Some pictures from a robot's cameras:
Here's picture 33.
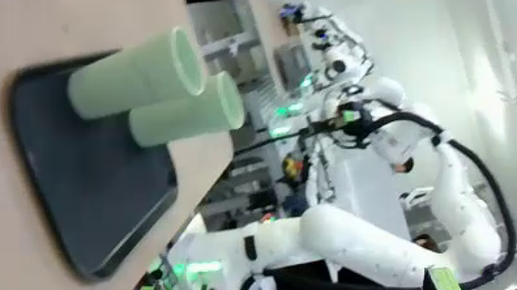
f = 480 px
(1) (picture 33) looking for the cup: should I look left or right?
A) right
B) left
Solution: B) left
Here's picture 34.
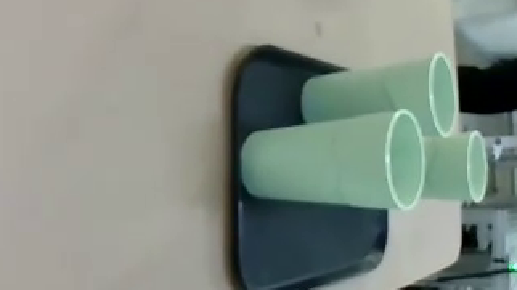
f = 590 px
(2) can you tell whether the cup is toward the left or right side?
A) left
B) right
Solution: B) right
